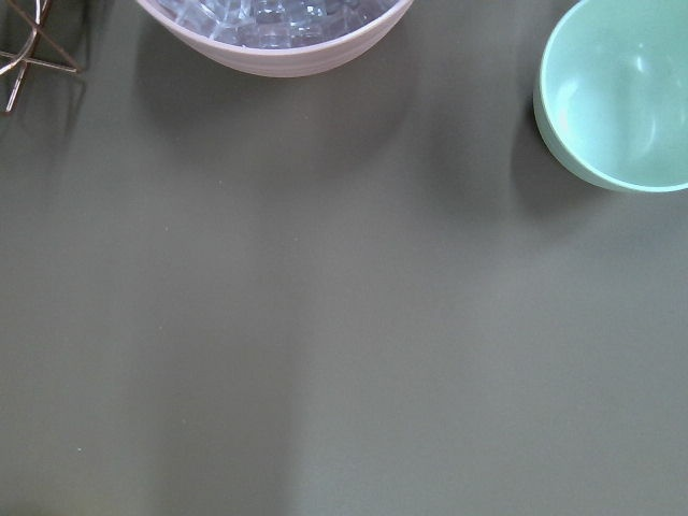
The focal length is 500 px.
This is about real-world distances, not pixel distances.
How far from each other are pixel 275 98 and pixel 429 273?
16.6 centimetres

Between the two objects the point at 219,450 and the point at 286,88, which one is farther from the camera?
the point at 286,88

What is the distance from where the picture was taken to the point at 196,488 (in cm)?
33.1

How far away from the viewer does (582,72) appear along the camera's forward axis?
0.352 meters

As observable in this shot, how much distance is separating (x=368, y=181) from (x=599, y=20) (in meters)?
0.182

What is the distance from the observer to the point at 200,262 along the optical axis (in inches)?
13.56

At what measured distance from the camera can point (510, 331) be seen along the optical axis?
34.3cm

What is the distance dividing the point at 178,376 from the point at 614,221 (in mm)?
321

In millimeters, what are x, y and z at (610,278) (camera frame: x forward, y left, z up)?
(347, -185, -16)

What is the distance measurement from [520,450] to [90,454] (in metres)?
0.289

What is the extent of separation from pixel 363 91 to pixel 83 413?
0.294 meters

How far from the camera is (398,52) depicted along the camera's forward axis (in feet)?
1.182

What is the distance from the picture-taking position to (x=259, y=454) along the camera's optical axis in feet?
1.093

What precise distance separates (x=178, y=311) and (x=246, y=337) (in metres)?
0.050

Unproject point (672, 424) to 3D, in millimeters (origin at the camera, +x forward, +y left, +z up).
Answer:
(338, -223, -115)

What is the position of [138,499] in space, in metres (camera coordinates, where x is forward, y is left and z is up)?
(0.329, 0.138, -0.161)

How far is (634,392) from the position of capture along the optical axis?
0.340 metres

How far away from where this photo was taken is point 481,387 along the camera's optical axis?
1.112ft

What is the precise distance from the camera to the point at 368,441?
0.335 m

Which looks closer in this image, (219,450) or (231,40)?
(231,40)
